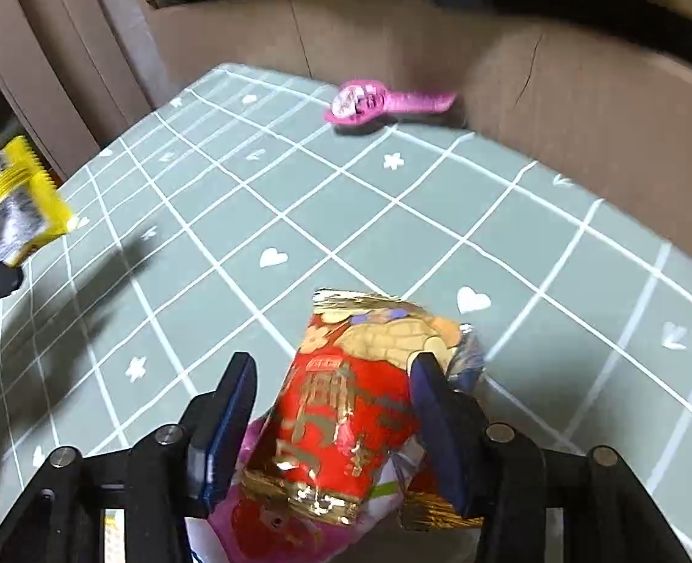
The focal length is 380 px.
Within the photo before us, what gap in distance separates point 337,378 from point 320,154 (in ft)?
0.57

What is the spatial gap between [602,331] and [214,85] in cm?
42.8

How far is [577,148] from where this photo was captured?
0.18 m

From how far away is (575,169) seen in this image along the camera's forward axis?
187 millimetres

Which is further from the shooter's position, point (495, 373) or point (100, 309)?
point (100, 309)

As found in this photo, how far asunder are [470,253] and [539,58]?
117 mm

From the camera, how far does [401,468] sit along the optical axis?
10.0 cm

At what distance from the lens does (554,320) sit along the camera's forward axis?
0.15m

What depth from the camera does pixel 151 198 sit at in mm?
263

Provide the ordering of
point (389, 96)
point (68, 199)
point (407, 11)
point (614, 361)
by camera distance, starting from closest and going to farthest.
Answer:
point (614, 361) < point (407, 11) < point (389, 96) < point (68, 199)

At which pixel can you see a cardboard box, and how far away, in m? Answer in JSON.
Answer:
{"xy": [548, 107], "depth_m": 0.175}

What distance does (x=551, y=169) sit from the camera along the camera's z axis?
0.19 metres

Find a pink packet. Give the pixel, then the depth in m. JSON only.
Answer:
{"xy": [274, 553], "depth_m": 0.086}

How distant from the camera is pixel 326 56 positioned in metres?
0.29

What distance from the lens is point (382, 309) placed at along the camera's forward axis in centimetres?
13.8

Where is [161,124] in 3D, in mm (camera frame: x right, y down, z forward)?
(-198, -167, 342)

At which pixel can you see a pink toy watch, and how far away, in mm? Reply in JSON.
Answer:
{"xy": [384, 102], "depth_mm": 235}

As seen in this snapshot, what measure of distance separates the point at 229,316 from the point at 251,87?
0.27m

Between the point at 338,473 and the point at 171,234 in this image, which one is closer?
the point at 338,473

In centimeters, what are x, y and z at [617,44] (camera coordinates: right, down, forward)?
(13.2, -11.0, 11.6)

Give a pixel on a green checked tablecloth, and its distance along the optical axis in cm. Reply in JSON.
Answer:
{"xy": [548, 248], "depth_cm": 16.5}
